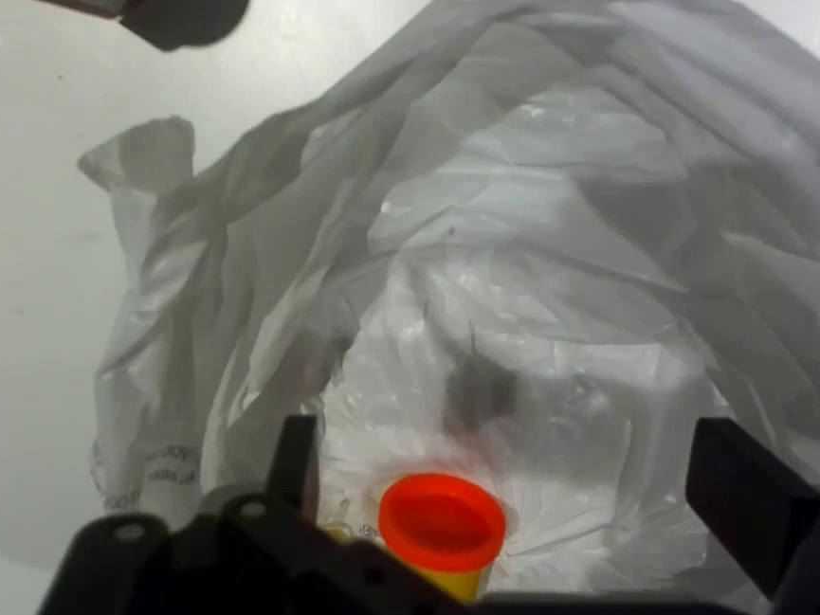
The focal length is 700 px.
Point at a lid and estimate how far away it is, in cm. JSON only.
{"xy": [442, 521], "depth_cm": 28.2}
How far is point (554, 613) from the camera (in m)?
0.093
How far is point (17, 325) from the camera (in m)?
0.312
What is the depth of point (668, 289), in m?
0.250
